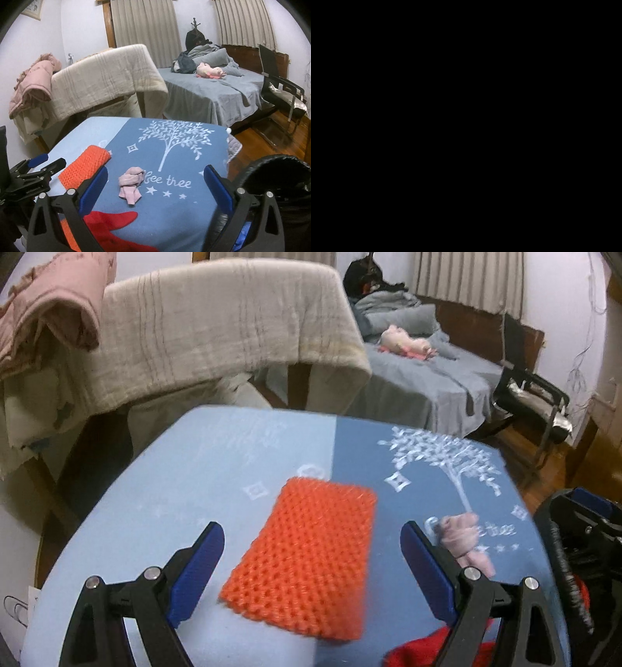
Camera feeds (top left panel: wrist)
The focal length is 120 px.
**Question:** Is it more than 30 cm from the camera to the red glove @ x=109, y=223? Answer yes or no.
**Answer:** No.

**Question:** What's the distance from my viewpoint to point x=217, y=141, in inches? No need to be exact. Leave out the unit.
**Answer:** 10

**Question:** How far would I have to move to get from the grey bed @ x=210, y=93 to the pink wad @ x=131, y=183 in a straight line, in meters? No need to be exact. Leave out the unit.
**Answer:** 0.73

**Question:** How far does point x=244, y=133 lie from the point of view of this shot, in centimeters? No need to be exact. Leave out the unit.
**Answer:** 95

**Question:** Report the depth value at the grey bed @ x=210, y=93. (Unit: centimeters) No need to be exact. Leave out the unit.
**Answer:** 69

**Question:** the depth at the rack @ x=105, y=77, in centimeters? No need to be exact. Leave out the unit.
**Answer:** 53

